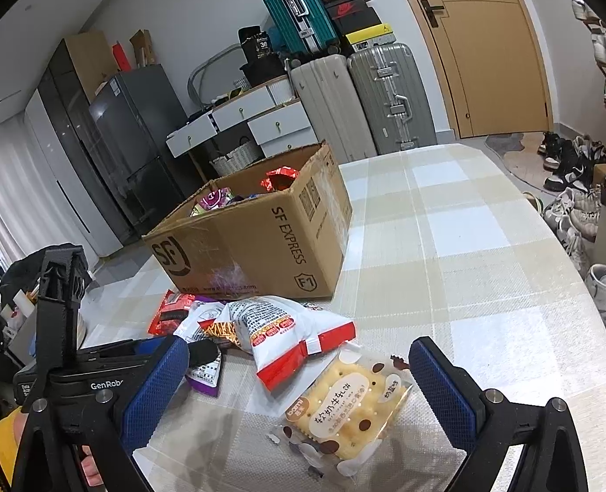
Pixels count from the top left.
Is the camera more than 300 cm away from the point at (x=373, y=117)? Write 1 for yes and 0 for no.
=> 0
